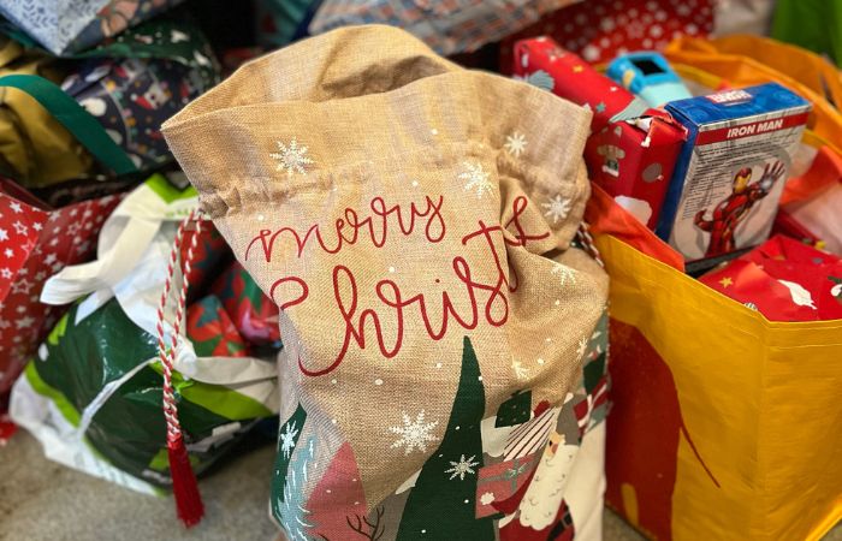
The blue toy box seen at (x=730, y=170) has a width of 16 cm.
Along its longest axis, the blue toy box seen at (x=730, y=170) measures 22 cm.
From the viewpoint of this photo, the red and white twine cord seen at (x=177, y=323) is 118 cm away.
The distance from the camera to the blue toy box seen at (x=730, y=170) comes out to 121 cm.
